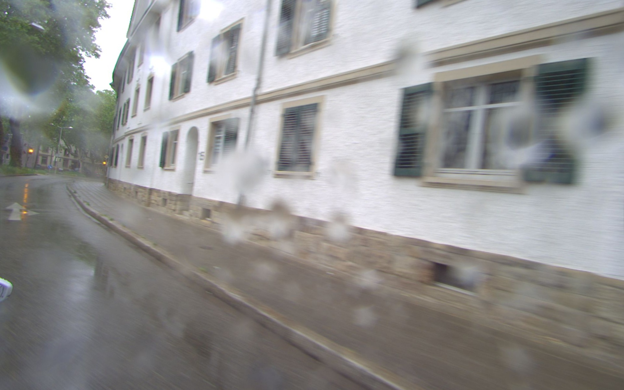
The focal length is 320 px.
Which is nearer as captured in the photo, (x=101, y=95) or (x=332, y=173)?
(x=332, y=173)

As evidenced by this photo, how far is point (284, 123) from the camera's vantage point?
801 centimetres

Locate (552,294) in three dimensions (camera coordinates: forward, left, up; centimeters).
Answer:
(400, -298, -109)

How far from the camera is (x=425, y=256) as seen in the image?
202 inches

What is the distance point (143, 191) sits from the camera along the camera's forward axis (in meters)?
15.7

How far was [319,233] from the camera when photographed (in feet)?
22.4

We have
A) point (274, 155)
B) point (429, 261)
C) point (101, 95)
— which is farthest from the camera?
point (101, 95)

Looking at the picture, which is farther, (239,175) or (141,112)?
(141,112)

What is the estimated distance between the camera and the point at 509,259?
4.33 metres

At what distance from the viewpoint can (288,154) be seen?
7818mm

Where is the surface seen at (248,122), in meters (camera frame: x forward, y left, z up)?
(9.27, 1.88, 2.28)

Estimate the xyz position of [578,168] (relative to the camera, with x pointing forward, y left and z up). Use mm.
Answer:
(3946, -3263, 420)

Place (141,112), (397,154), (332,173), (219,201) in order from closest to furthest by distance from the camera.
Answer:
1. (397,154)
2. (332,173)
3. (219,201)
4. (141,112)

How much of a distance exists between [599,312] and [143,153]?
18882 millimetres

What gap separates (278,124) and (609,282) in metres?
6.90

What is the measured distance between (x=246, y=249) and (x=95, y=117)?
74.5m

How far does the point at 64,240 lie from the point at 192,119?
6.51 m

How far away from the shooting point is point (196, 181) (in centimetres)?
1146

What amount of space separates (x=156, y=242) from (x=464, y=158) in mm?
6628

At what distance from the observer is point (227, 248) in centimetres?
748

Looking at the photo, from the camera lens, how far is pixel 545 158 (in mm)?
4154

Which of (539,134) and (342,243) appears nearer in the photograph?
(539,134)

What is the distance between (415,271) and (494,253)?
1199 millimetres
